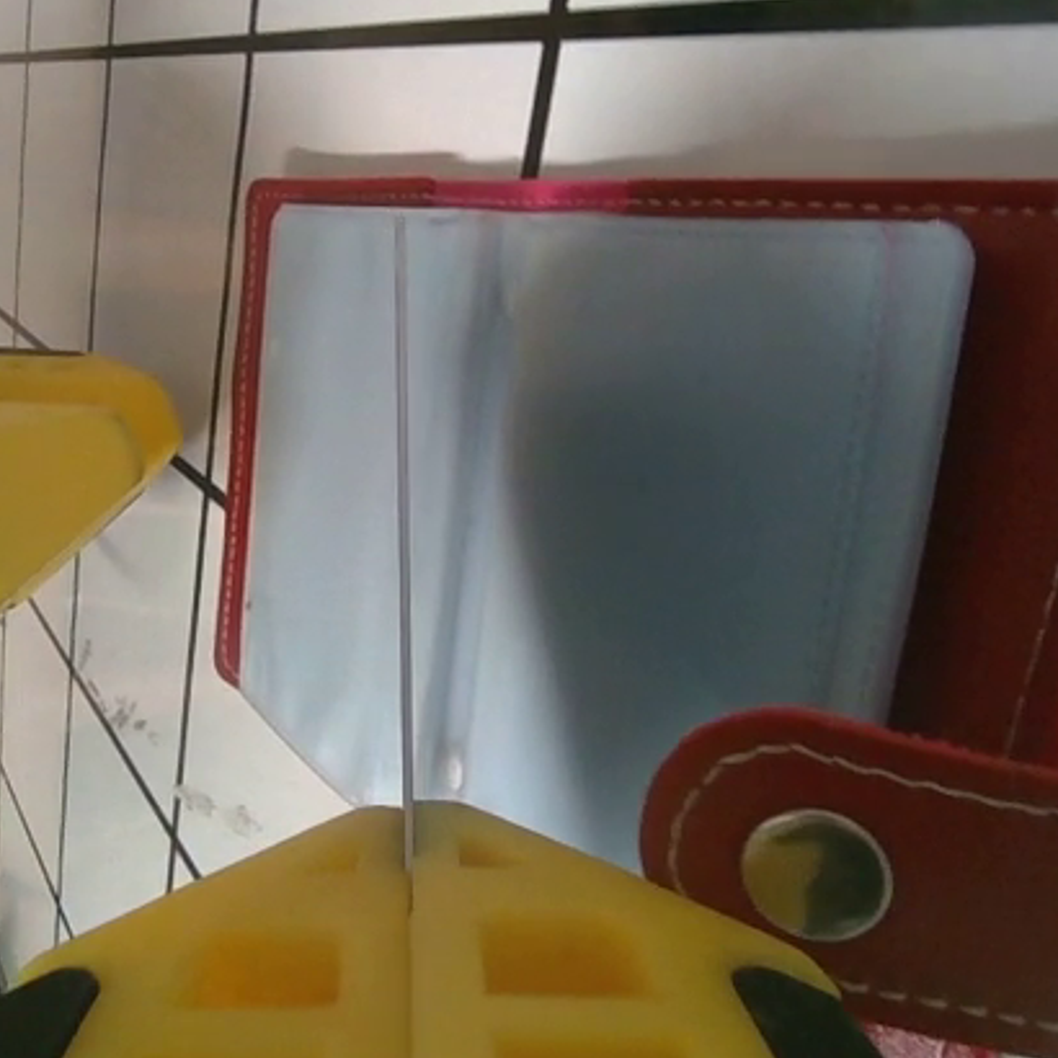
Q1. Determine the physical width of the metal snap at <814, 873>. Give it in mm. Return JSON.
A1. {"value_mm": 11}

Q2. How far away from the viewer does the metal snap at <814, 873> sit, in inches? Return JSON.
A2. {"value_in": 3.0}

